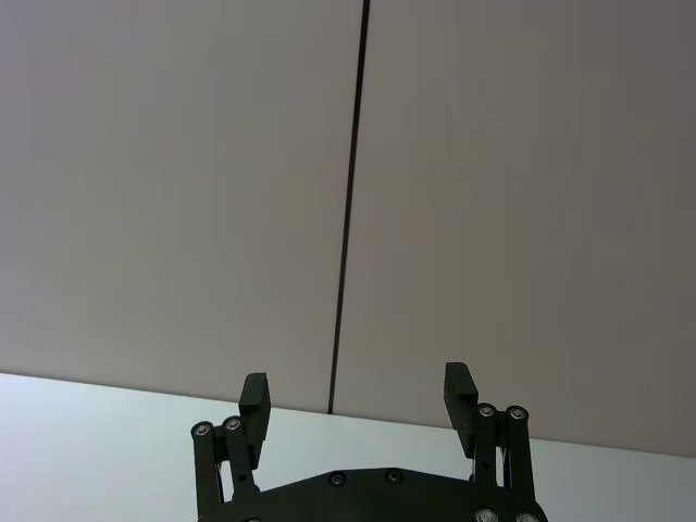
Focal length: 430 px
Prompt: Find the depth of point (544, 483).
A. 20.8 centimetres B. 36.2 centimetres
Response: B.

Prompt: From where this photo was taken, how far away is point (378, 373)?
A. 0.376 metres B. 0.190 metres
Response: A.

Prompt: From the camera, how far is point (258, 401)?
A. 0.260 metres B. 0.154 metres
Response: B.

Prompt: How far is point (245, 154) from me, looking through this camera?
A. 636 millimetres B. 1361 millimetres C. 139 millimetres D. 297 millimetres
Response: D.

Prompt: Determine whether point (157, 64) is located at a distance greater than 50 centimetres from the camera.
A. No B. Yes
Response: A.

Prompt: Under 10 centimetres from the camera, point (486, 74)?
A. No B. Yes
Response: A.

